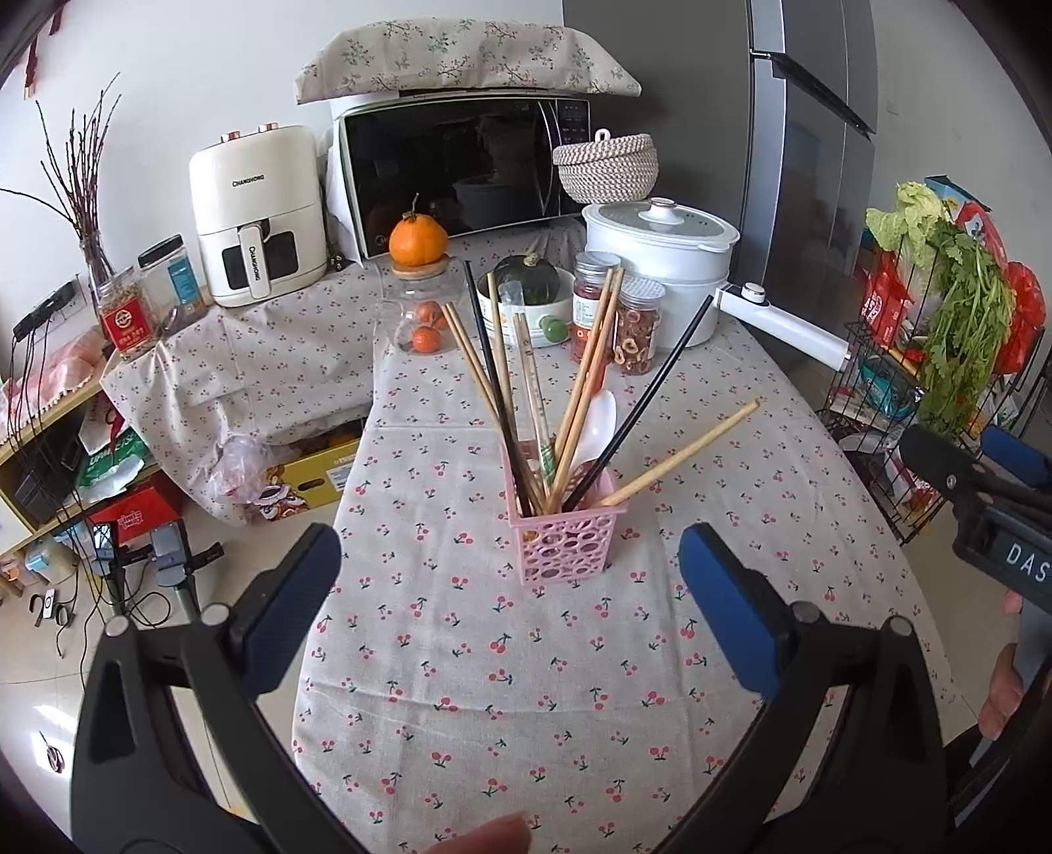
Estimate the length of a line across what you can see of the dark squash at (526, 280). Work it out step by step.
True span ≈ 9.1 cm
Edge pixels: (495, 283), (559, 277)
Apparent span = √((559 − 495)² + (283 − 277)²) = 64 px
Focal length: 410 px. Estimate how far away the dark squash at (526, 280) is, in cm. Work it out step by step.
Depth = focal length × true span / apparent span = 410 × 9.1 / 64 = 58.3 cm
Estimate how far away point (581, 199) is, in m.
0.570
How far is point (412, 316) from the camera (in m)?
0.542
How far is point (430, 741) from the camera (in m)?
0.209
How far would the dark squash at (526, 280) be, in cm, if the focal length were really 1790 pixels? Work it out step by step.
Depth = focal length × true span / apparent span = 1790 × 9.1 / 64 = 254.5 cm
